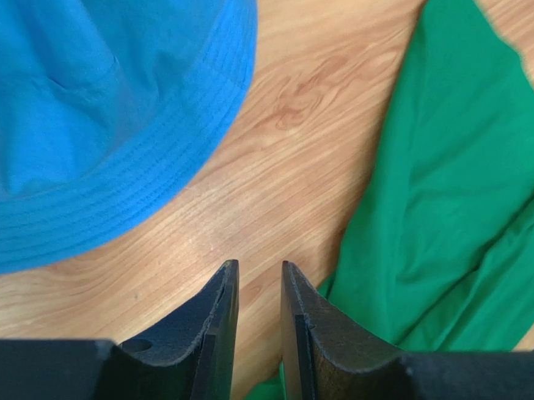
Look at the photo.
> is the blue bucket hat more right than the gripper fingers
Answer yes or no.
No.
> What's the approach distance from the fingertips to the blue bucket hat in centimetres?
10.1 centimetres.
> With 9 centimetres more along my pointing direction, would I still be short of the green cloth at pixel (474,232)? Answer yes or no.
Yes.
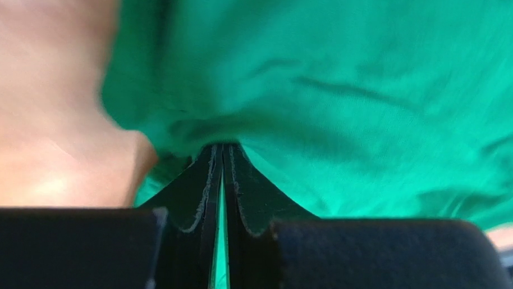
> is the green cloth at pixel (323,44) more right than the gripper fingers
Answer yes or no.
Yes.
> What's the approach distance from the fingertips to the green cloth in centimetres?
2.5 centimetres.
